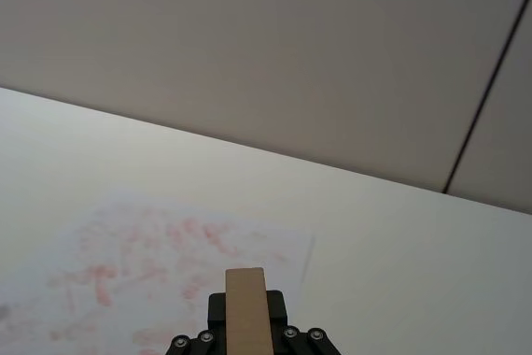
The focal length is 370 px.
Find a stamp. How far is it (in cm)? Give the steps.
Pixel: (248, 329)
Opposite edges: (226, 324), (270, 323)
Span in pixels = sqrt((270 - 226)^2 + (324 - 323)^2) = 44 px
True span: about 1.7 cm
Depth = focal length * true span / span in pixels = 370 * 1.7 / 44 = 14.3 cm
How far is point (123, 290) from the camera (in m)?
0.270
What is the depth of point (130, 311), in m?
0.254
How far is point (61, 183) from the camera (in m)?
0.382
